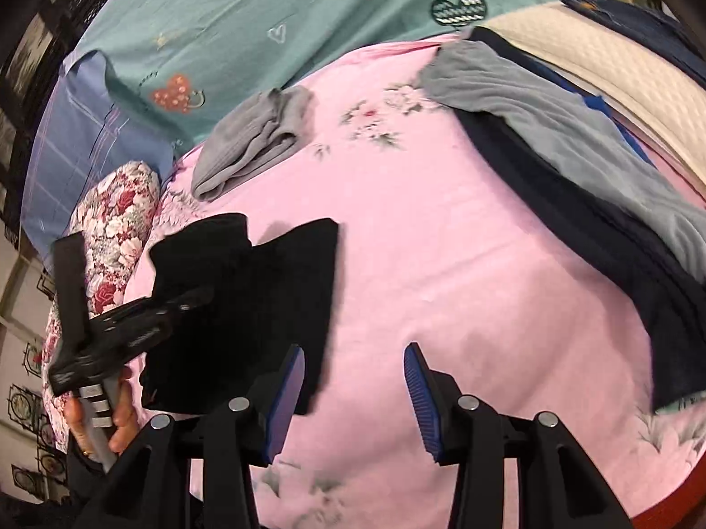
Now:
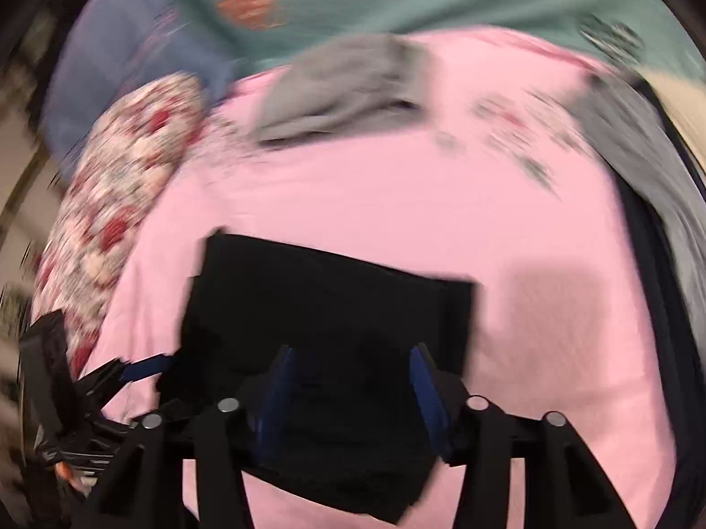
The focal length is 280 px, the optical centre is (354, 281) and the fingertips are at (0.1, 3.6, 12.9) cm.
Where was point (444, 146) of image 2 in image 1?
[316, 154]
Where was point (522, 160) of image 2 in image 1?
[377, 138]
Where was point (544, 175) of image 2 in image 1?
[392, 139]
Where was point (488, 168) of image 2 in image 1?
[349, 154]
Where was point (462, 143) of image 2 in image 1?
[329, 146]
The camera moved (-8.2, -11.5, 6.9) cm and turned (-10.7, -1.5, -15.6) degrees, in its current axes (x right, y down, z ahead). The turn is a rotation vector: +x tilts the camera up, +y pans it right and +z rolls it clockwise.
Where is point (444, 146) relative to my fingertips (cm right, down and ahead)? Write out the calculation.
Match in image 1: (316, 154)
Lens distortion: too large to triangulate
Estimated depth ≈ 27.8 cm
Right of the camera ≈ 10.2 cm
Down from the camera ≈ -15.4 cm
Offset = (right, down, depth) − fingertips = (10.2, -15.4, 27.8) − (0.1, 3.6, 12.9) = (10.1, -19.0, 14.9) cm
Is that point where the fingertips would close? no
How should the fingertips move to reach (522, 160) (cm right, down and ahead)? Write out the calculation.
Match in image 1: (377, 138)
Lens distortion: too large to triangulate
Estimated depth ≈ 24.0 cm
Right of the camera ≈ 18.1 cm
Down from the camera ≈ -13.1 cm
Offset = (right, down, depth) − fingertips = (18.1, -13.1, 24.0) − (0.1, 3.6, 12.9) = (18.0, -16.7, 11.1) cm
Is that point where the fingertips would close? no
